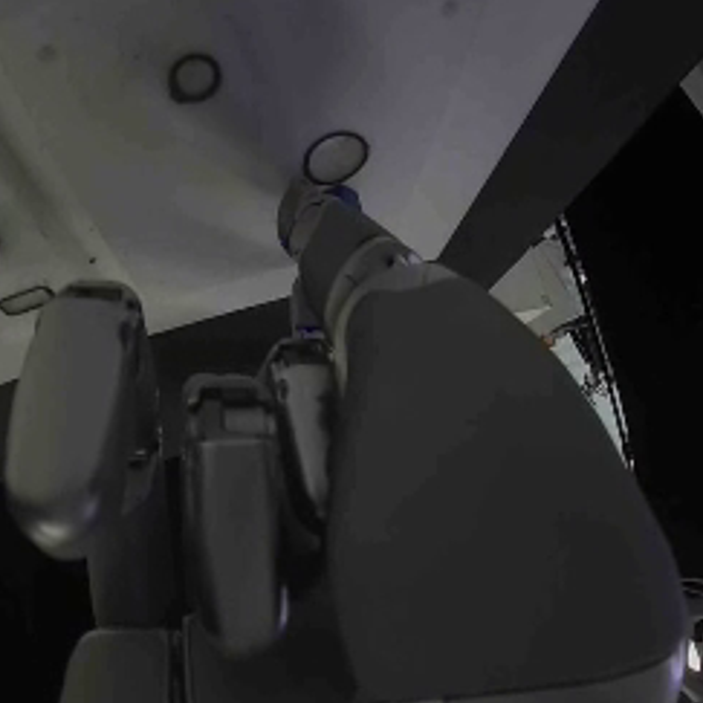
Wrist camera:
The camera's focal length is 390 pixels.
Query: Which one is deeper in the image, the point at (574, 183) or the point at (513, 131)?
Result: The point at (574, 183)
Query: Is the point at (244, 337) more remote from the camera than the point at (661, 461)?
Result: No
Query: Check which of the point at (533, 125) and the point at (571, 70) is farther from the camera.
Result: The point at (533, 125)
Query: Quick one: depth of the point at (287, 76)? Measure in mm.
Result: 84 mm
